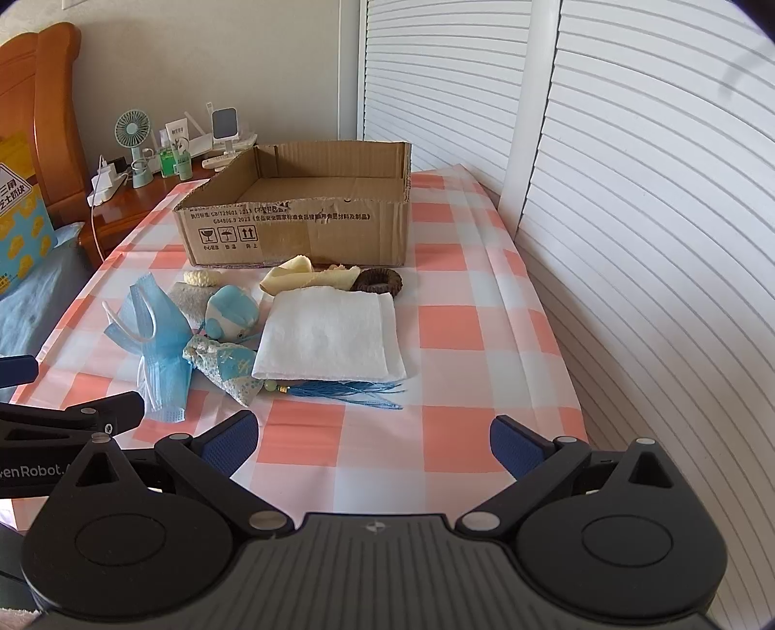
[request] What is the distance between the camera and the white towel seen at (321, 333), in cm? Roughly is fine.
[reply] 29 centimetres
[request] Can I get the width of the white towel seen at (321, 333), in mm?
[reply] 111 millimetres
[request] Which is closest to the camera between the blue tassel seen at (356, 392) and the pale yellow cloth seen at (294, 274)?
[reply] The blue tassel
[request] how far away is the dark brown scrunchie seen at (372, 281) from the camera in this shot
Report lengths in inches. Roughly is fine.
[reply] 14 inches
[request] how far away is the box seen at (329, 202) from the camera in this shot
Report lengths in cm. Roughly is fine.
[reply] 33 centimetres
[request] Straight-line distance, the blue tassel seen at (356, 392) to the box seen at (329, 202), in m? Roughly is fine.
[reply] 0.18 metres
